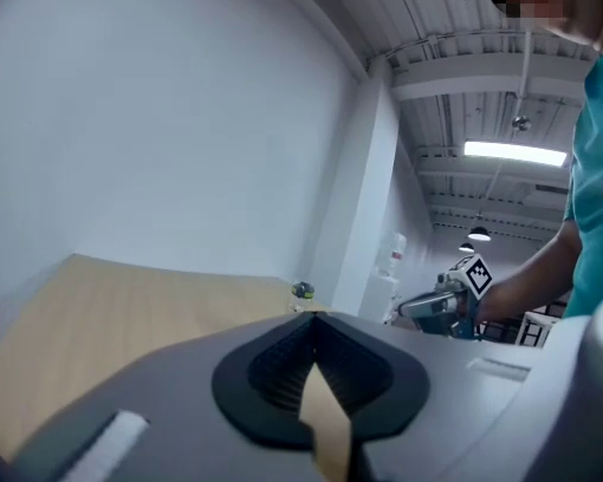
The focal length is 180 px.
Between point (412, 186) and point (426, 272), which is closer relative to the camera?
point (412, 186)

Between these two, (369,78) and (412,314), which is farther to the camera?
(369,78)

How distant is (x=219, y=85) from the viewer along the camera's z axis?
0.570 metres

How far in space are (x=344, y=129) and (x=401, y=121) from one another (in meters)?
1.332

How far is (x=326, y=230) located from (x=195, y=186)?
0.844 m

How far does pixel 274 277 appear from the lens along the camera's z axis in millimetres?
1031

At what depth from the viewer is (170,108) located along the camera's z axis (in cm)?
48.3

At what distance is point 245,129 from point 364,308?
64.27 inches

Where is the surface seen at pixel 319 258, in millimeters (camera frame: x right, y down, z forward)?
(125, 118, 1222)

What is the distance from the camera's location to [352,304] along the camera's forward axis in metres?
1.315

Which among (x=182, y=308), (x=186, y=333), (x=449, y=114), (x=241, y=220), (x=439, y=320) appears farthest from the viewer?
(x=449, y=114)

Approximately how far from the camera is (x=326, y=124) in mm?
1064

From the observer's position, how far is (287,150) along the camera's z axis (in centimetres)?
90.9

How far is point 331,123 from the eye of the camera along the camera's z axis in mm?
1091

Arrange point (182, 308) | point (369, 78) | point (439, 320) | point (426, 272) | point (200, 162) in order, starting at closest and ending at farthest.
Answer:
point (439, 320) < point (182, 308) < point (200, 162) < point (369, 78) < point (426, 272)

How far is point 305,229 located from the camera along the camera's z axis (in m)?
1.134

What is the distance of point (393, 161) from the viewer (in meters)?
1.365

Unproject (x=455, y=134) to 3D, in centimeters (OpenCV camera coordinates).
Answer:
(206.6, -139.7, 169.2)

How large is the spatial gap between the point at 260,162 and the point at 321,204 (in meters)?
0.516

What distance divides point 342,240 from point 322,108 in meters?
0.895

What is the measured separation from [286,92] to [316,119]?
26.6 centimetres

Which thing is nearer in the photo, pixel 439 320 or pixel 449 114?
pixel 439 320

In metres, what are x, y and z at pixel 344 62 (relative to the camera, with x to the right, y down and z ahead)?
(0.341, -1.426, 1.019)
